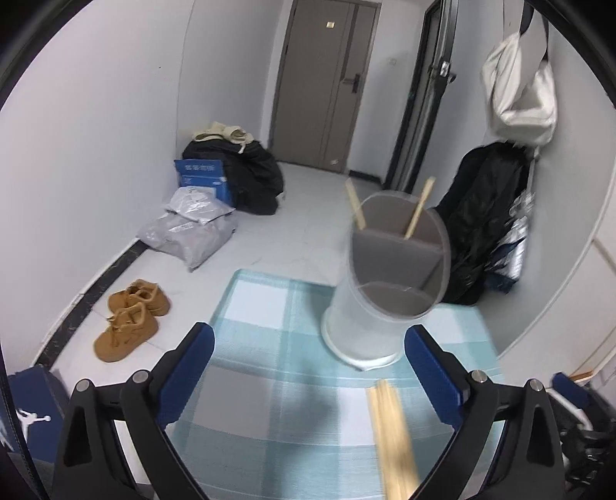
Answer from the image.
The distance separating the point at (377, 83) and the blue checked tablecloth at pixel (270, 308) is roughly 236 cm.
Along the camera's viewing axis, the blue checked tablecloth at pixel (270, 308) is 31 cm out.
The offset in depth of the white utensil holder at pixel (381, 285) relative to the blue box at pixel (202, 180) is -87 cm.
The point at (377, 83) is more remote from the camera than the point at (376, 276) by 146 cm.
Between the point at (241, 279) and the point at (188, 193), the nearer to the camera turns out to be the point at (241, 279).
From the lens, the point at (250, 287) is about 34 cm away.
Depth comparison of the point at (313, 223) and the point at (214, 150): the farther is the point at (313, 223).
